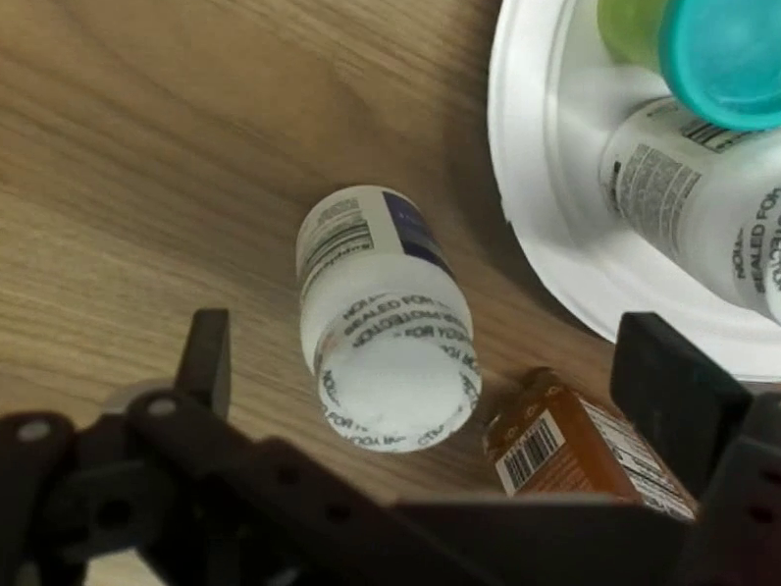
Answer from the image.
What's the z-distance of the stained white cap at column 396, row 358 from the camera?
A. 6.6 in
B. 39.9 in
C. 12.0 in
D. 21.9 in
A. 6.6 in
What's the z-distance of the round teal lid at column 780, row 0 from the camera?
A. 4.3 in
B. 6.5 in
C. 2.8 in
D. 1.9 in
B. 6.5 in
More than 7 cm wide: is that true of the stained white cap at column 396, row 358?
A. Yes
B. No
B. No
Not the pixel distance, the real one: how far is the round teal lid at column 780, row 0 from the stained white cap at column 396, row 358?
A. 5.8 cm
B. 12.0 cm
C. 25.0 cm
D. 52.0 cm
B. 12.0 cm
